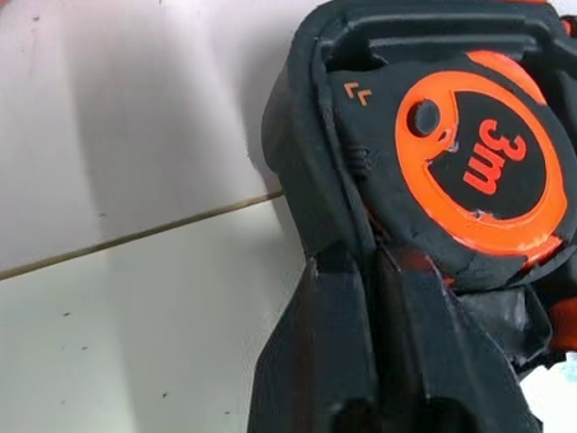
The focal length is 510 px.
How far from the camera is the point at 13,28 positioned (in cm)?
12.6

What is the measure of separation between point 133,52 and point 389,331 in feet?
0.337

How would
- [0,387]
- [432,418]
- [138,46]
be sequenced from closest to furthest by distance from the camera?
[432,418], [0,387], [138,46]

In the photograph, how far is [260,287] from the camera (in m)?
0.121

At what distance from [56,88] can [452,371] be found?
11.1 cm

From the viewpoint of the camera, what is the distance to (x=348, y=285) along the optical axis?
0.076m

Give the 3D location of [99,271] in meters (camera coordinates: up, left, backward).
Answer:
(-0.012, 0.041, -0.112)

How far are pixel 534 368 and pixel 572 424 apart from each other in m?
0.014

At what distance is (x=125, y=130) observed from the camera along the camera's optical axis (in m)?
0.125

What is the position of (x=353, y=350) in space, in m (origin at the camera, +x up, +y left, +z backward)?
(-0.017, -0.008, -0.064)

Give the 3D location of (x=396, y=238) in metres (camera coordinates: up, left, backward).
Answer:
(-0.004, -0.021, -0.096)

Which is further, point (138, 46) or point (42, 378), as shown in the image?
point (138, 46)

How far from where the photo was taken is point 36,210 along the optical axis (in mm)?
113

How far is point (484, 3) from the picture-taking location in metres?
0.139

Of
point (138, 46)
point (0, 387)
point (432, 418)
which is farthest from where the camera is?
point (138, 46)

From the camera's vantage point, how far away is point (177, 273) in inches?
4.61

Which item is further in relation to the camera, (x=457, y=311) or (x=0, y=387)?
(x=0, y=387)

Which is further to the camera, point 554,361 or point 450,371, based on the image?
point 554,361

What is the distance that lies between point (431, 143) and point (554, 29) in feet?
0.230

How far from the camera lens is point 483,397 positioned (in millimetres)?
59

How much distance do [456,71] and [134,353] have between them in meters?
0.098

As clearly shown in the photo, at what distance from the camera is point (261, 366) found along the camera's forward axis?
2.67 inches
